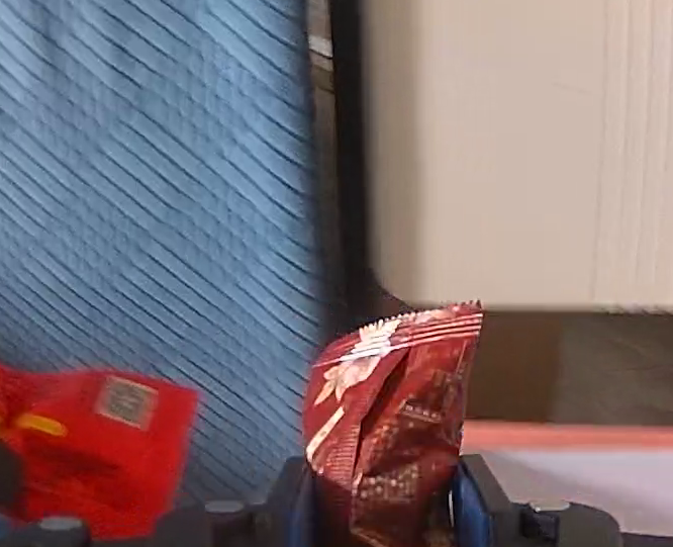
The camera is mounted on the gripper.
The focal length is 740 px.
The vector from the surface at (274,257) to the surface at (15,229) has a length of 0.19 meters.
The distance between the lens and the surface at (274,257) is 0.43 meters.
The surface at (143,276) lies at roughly 0.47 meters from the camera.
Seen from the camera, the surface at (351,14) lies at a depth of 0.37 meters.
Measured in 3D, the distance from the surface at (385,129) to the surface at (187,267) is 0.15 meters.
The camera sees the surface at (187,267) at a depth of 0.46 meters.
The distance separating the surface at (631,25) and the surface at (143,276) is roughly 0.33 meters.
